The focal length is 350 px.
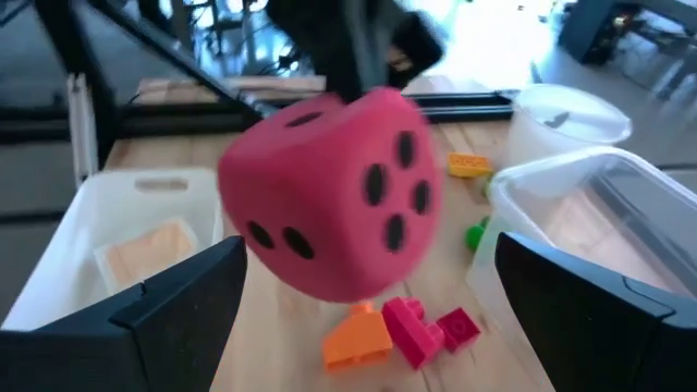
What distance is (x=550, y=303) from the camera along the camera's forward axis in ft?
0.27

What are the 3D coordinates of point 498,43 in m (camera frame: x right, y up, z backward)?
(1.216, 1.232, -2.838)

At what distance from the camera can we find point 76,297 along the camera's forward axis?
328 mm

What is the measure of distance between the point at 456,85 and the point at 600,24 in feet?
9.92

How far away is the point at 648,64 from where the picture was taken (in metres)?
2.81

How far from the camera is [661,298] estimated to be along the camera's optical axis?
66mm

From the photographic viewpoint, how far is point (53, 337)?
0.05m

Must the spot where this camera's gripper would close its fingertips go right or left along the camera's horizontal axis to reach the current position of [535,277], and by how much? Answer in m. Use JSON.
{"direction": "right", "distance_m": 0.037}

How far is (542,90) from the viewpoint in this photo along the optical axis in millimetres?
522

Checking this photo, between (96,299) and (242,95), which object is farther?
(242,95)

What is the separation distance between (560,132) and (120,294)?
0.50m

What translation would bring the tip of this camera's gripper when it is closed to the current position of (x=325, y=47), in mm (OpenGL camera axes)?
(-22, 96, -76)

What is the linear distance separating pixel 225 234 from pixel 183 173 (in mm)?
89

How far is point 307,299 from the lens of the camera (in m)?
0.38

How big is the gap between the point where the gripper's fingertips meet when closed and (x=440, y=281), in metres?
0.33

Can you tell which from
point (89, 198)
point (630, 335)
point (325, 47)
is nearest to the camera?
point (630, 335)

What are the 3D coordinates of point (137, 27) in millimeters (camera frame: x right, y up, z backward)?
(-262, 211, -440)

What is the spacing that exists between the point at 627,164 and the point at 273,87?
560mm

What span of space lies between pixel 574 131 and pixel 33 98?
33.49 inches

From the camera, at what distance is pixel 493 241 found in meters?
0.34

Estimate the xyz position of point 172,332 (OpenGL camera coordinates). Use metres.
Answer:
(-0.033, -0.026, -0.068)

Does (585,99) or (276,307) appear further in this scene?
(585,99)

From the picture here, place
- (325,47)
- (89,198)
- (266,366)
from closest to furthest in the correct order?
1. (325,47)
2. (266,366)
3. (89,198)

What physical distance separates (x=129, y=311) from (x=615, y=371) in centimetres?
9.1

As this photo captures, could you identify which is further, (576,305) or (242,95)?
(242,95)

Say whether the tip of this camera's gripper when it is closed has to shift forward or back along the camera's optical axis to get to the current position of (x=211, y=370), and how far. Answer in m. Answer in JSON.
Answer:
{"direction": "back", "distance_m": 0.024}

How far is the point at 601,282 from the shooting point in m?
0.07
